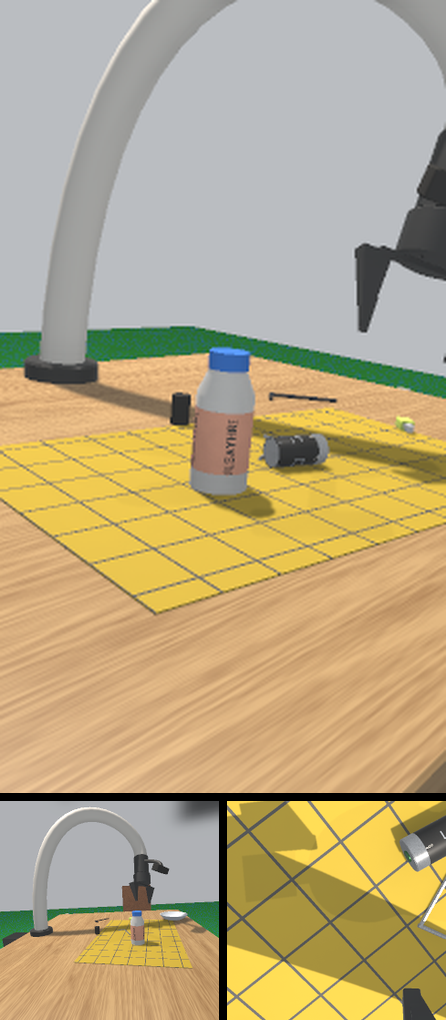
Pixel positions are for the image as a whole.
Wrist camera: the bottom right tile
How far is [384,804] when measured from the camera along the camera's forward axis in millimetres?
209

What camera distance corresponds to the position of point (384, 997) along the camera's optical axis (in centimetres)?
26.8

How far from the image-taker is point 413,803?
8.30 inches

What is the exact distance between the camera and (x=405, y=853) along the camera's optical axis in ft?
0.690

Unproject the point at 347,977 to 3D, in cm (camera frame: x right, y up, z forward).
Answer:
(0.9, -5.2, 25.6)

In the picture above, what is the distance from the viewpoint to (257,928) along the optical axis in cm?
23.2

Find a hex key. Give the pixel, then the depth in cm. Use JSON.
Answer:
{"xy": [438, 895], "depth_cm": 23.7}

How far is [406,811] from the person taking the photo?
0.698 ft

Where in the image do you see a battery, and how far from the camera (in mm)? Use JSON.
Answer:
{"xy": [439, 839], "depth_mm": 197}

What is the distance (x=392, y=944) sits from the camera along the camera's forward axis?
25.1 cm

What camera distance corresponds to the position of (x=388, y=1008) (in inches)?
10.73
